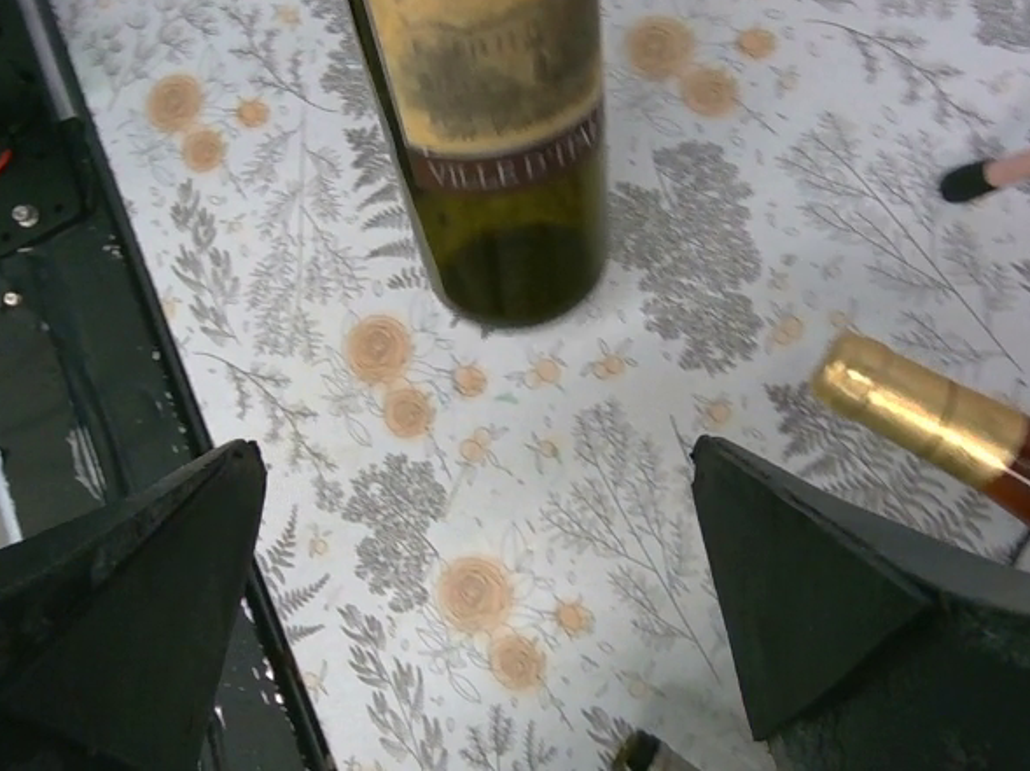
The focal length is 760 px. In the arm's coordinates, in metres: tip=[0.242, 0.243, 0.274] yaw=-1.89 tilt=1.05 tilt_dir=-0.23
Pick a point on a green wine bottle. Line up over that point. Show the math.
Green wine bottle: at (471, 0)
Where the gripper would land: (563, 473)
Error right in the image ≈ -0.004 m
Error up in the image ≈ 0.115 m
Image right, in the arm's axes = (cos(yaw), sin(yaw)) = (cos(-1.89), sin(-1.89)) = (-0.314, -0.949)
Image up, in the arm's axes = (-sin(yaw), cos(yaw)) = (0.949, -0.314)
Move = error right × image right + error up × image up = -0.004 × (-0.314, -0.949) + 0.115 × (0.949, -0.314) = (0.110, -0.032) m
Goal = tip + move = (0.242, 0.243) + (0.110, -0.032) = (0.352, 0.211) m
Distance to move = √(0.110² + (-0.032)²) = 0.115 m
Already lined up (within 0.02 m)? 0.115 ≥ 0.02, so no
